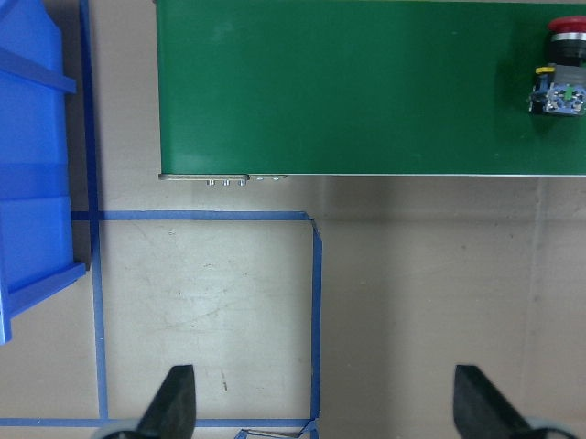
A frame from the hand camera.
The approach depth from the fingertips to the red-capped button is about 22.6cm.
Relative to the jaws, the side-to-side position of the red-capped button is 22.1cm to the right.
For pointing at the red-capped button, the required shift in the wrist image is up.
